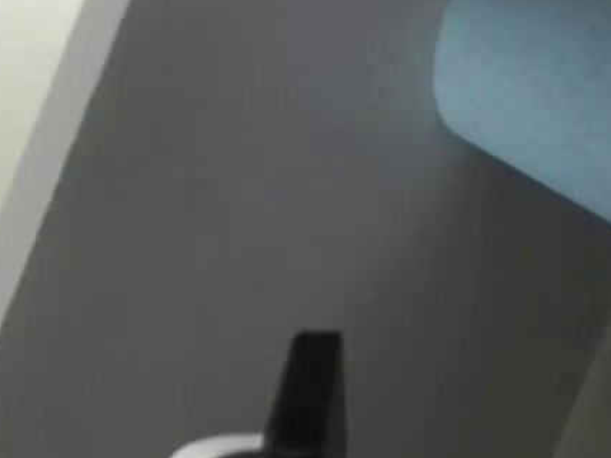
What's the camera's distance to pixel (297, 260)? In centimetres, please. 25.3 cm
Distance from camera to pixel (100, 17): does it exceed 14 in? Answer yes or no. no
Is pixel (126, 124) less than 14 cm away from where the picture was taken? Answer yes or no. no
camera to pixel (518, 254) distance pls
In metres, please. 0.339 m
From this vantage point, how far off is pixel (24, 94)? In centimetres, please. 47.9 cm
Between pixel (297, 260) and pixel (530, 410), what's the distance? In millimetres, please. 178 mm
